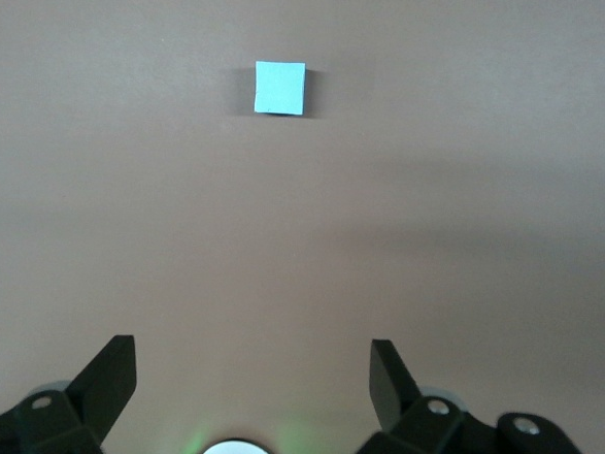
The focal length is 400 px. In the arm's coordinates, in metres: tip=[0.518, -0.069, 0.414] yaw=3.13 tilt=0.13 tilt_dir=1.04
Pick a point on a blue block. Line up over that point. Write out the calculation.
Blue block: pixel (280, 79)
Where the gripper would land: (289, 196)
Error right in the image ≈ -0.006 m
Error up in the image ≈ 0.151 m
Image right, in the arm's axes = (cos(yaw), sin(yaw)) = (cos(3.13), sin(3.13)) = (-1.000, 0.012)
Image up, in the arm's axes = (-sin(yaw), cos(yaw)) = (-0.012, -1.000)
Move = error right · image right + error up · image up = -0.006 · (-1.000, 0.012) + 0.151 · (-0.012, -1.000) = (0.004, -0.151) m
Goal = tip + move = (0.518, -0.069) + (0.004, -0.151) = (0.522, -0.220) m
Length of the move = √(0.004² + (-0.151)²) = 0.151 m
Already lined up (within 0.02 m)? 0.151 ≥ 0.02, so no
